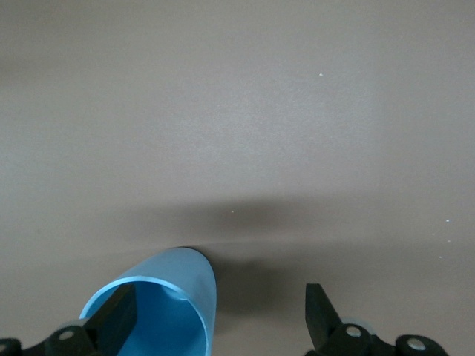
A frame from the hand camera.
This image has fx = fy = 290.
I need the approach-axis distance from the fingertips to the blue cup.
0.6 cm

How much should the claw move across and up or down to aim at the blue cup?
left: 2.9 cm, up: 0.2 cm

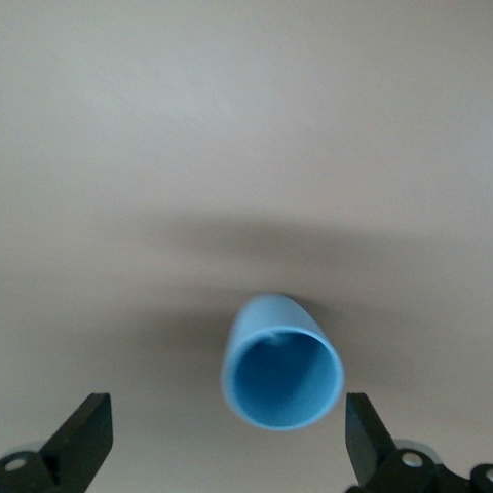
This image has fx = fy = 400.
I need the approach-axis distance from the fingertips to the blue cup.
13.4 cm

